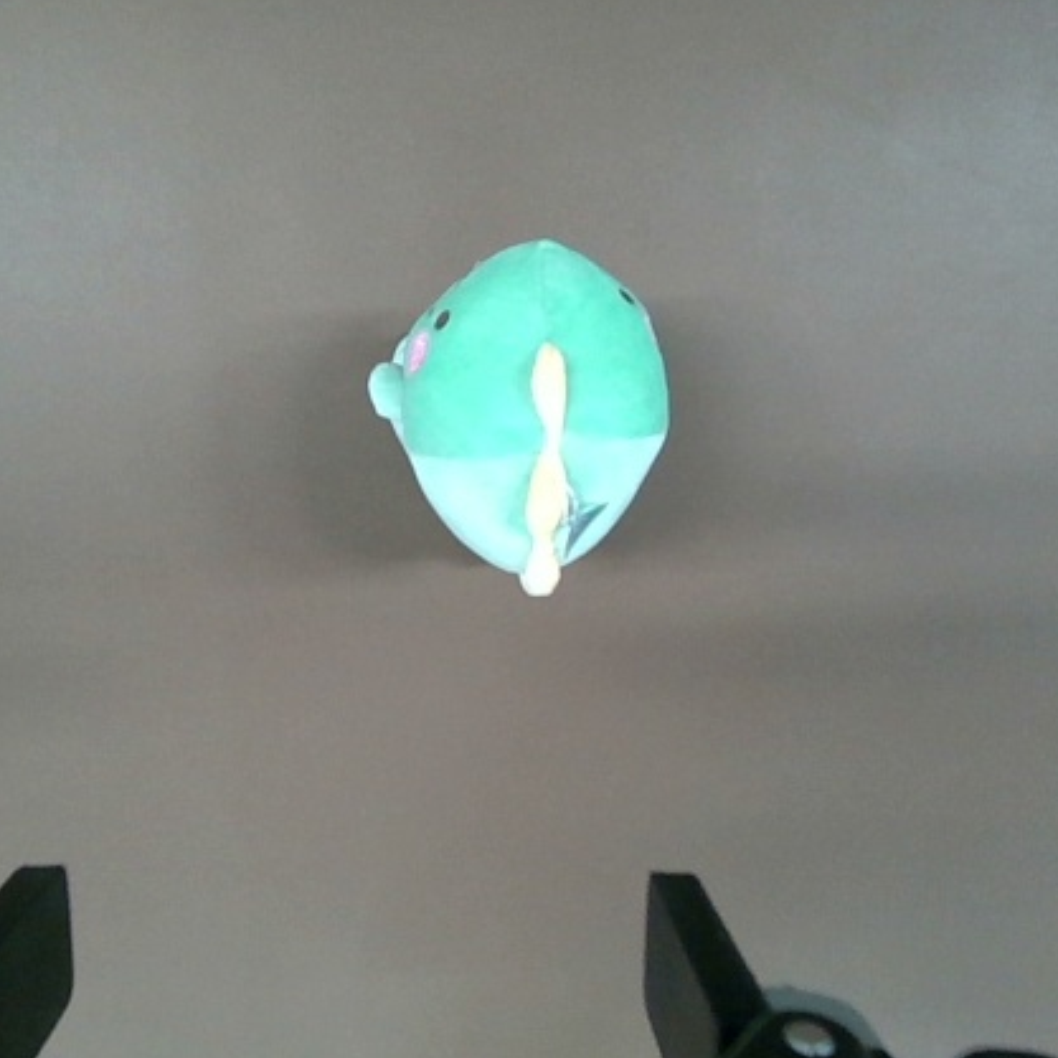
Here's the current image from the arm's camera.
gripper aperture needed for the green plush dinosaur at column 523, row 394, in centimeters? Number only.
10.5
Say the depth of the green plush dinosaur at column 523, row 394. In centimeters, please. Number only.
34.5
